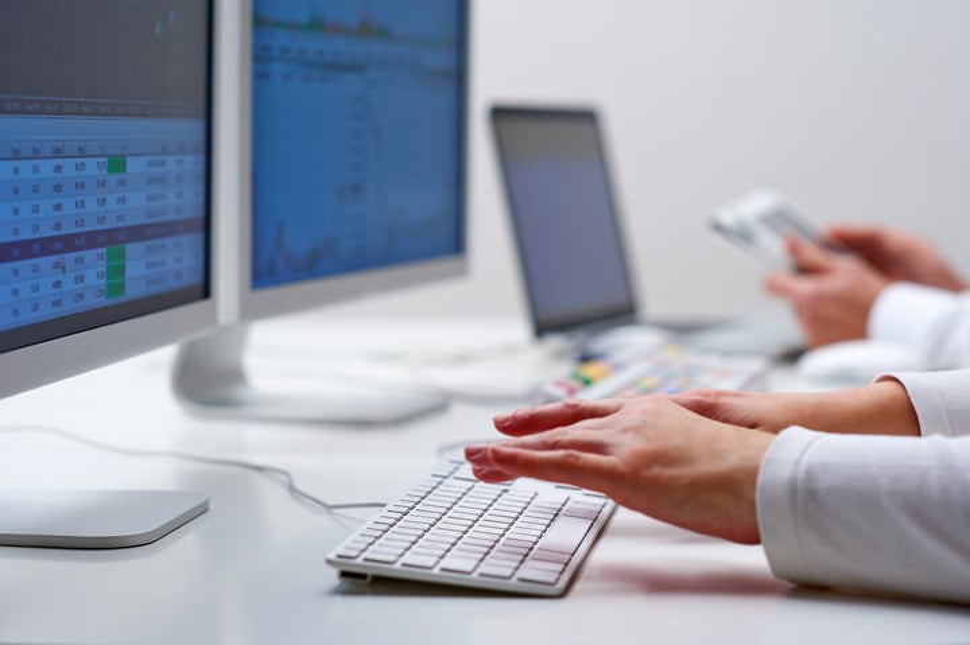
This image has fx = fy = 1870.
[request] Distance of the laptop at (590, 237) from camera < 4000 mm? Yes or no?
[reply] yes
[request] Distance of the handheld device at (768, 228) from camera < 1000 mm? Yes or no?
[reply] no
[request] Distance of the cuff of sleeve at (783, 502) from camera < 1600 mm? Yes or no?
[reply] yes
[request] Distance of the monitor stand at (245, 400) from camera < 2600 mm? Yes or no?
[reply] yes
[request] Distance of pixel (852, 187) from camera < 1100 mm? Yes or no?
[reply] no
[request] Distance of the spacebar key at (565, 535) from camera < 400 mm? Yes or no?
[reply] no
